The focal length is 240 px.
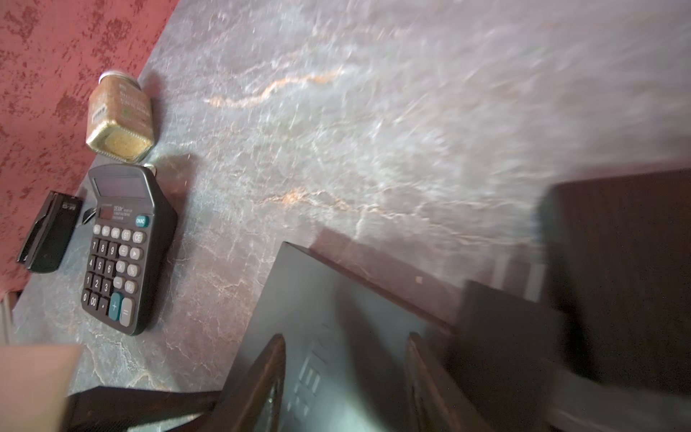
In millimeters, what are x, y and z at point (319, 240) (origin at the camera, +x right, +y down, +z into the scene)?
(-15, 20, 170)

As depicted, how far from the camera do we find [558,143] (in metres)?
0.123

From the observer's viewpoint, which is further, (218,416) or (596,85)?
(596,85)

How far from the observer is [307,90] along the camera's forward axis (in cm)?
21.1

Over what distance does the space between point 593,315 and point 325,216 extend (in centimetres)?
13.6

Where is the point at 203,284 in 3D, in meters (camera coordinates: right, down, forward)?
(-0.118, 0.061, 0.209)

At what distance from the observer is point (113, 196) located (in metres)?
0.257

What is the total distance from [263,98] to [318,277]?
0.180 metres

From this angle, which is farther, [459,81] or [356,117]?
[356,117]

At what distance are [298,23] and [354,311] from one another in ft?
0.836

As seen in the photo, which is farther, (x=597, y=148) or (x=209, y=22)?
(x=209, y=22)

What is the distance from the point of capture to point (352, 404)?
0.366 feet

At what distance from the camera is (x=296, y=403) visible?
124mm

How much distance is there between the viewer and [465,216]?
0.133 m

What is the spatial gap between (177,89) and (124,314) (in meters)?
0.256

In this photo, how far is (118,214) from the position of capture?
0.248m

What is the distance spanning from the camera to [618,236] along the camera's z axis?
0.085 m
